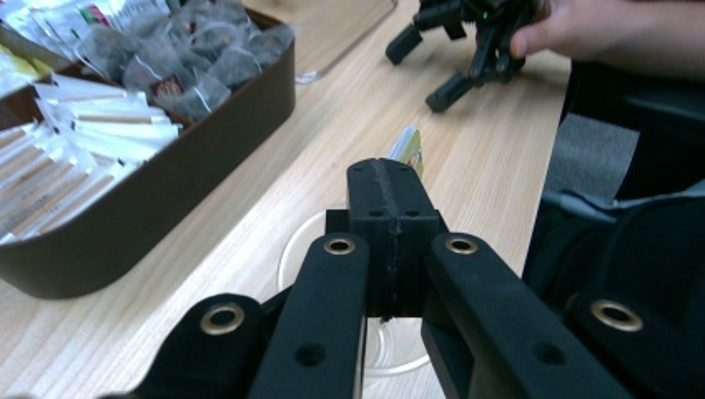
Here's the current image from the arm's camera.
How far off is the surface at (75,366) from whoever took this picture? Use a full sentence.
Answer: In this image, the depth of the surface at (75,366) is roughly 19.1cm.
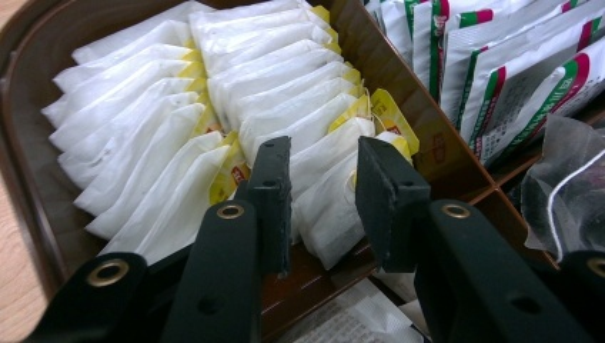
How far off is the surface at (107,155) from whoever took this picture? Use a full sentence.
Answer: In this image, the depth of the surface at (107,155) is roughly 10.7cm.
